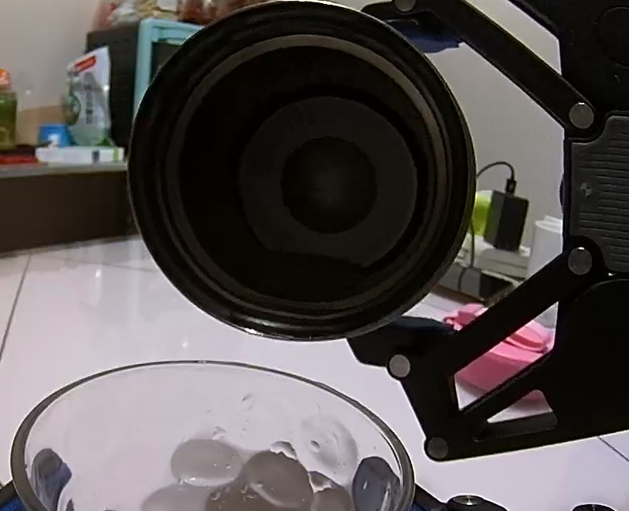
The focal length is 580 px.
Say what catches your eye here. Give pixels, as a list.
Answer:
- bottle (302,168)

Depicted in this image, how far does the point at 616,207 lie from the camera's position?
0.14 m

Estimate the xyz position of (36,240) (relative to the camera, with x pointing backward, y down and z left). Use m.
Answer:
(-1.257, -0.048, 0.649)

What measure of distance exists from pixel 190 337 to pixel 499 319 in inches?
11.27

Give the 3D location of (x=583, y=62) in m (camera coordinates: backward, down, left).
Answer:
(-0.136, -0.052, -0.073)

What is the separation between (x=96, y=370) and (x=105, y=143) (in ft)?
3.15

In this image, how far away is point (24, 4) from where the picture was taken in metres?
1.17

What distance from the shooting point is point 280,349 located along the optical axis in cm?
40.5

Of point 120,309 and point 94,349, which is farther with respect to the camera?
point 120,309

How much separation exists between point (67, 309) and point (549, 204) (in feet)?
3.18

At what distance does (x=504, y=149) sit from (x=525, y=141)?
4.9cm

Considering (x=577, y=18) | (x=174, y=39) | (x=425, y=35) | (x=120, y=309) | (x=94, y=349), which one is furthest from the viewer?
(x=174, y=39)

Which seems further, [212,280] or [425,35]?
[425,35]

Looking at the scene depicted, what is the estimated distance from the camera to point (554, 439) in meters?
0.14

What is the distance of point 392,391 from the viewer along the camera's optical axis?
0.36 m

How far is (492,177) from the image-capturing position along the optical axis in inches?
46.14

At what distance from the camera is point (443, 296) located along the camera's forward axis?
0.59 m

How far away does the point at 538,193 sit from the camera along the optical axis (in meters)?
1.12
